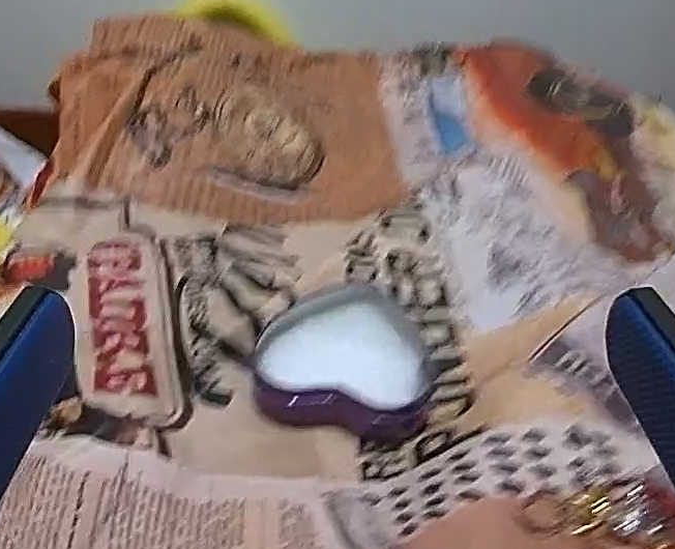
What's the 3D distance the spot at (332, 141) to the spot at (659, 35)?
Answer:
1350mm
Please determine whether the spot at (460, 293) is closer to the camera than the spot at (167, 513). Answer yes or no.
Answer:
no
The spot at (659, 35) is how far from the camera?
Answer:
1567mm
